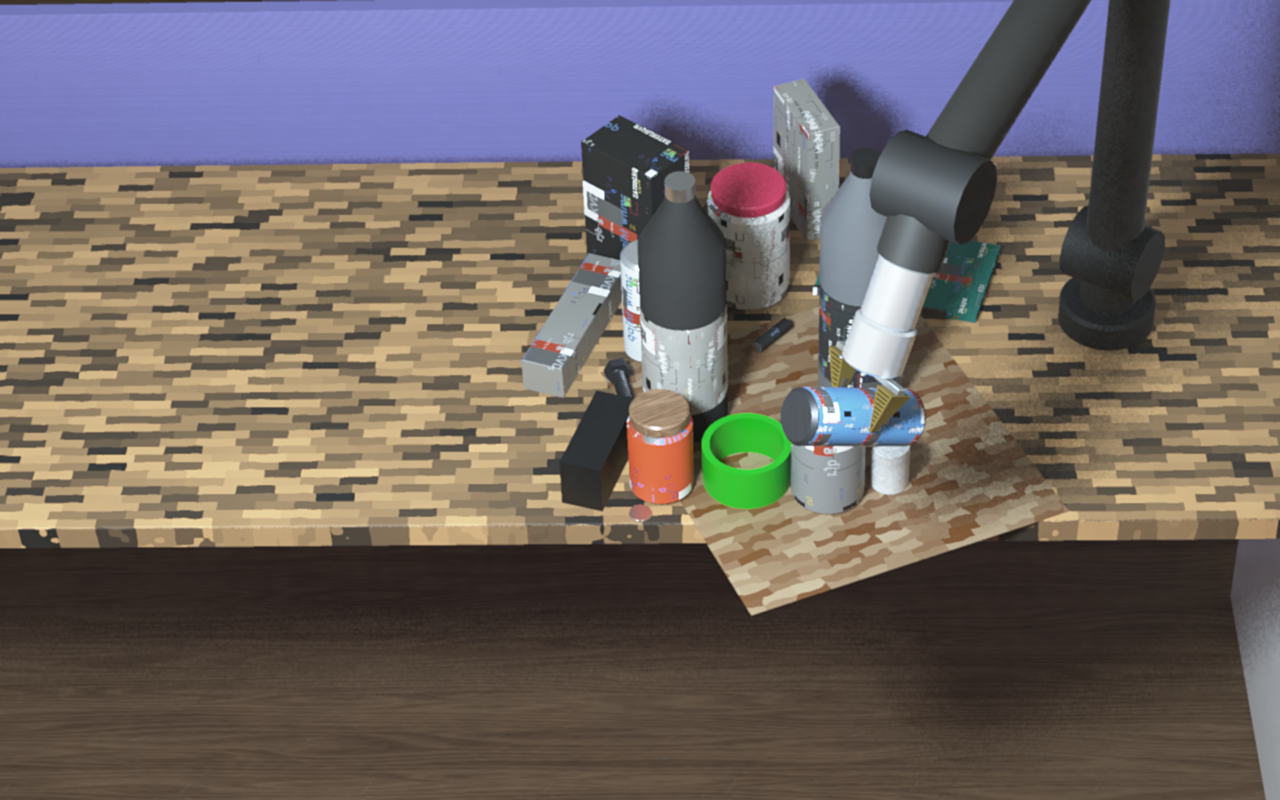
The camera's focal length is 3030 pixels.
distance from camera to the bolt located at (619, 376) (feet)? Format: JSON
=> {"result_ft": 10.5}
Depth of the spot at pixel (591, 616) from the viewer (feet)? Format: JSON
=> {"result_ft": 13.1}
Which one is closer up, the box located at (805, 152) or the can located at (847, 418)? Format: JSON
=> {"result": "can"}
How far is the spot at pixel (1095, 163) to the spot at pixel (45, 72) (feet)? Format: JSON
=> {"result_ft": 4.1}
The spot at pixel (785, 220) vs the spot at pixel (336, 782): is the first one farther from the camera? Format: JSON
=> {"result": false}
